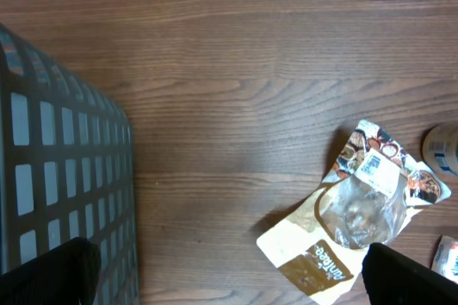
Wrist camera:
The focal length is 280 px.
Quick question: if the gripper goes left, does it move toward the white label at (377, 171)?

no

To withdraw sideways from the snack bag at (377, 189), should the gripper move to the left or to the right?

left

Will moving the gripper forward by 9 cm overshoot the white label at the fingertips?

no

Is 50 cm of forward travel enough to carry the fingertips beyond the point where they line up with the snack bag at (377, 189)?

yes

